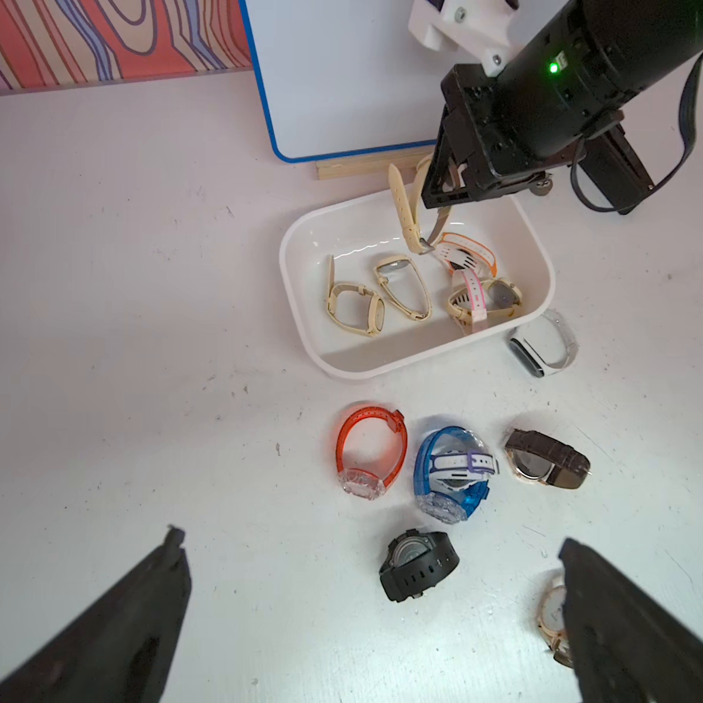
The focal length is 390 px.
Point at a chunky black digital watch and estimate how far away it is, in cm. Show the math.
Pixel: (416, 563)
Edge pixels: (381, 583), (449, 540)
Apparent size = sqrt((449 - 381)**2 + (583 - 540)**2) = 80 px
Actual size ~ 6.0 cm
Depth = focal length * actual size / apparent size = 390 * 6.0 / 80 = 29.2 cm
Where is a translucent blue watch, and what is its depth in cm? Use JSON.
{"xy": [450, 475], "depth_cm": 33.4}
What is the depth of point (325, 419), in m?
0.37
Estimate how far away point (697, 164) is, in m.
0.51
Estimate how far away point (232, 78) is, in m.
0.52
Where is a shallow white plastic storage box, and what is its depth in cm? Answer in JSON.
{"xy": [297, 292], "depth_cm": 38.3}
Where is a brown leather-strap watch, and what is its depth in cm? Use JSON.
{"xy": [545, 466], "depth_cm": 35.2}
